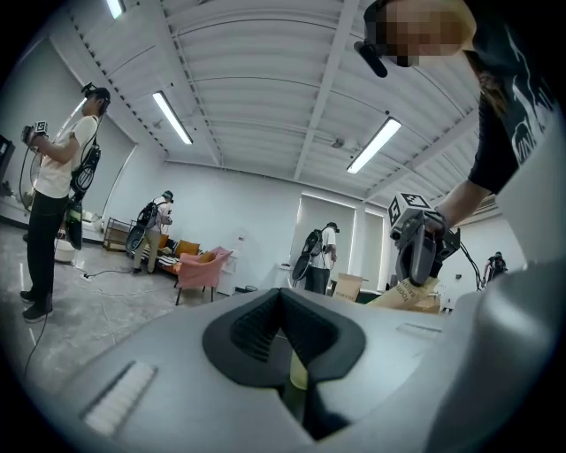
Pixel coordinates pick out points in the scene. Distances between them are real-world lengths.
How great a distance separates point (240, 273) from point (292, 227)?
1522mm

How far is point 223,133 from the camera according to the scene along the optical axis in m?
2.169

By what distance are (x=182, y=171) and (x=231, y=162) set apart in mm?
1461

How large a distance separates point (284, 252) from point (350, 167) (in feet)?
6.911

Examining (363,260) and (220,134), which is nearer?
(220,134)

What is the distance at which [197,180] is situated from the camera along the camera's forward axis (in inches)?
119.18

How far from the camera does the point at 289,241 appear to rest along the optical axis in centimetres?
293.0

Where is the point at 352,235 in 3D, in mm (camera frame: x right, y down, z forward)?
(1895, 330, 3167)

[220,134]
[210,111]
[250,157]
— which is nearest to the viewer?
[210,111]

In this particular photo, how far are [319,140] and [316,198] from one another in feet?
4.992

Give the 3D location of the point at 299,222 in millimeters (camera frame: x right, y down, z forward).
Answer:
(481, -11, 3083)

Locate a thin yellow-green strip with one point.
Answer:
(297, 372)

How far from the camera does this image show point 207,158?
3010mm

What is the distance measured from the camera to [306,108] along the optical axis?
1.480 metres

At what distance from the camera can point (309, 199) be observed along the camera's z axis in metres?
3.241

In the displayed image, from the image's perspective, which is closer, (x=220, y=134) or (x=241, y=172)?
(x=220, y=134)

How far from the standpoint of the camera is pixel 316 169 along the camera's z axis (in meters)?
2.758

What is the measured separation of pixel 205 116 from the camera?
1.693 meters
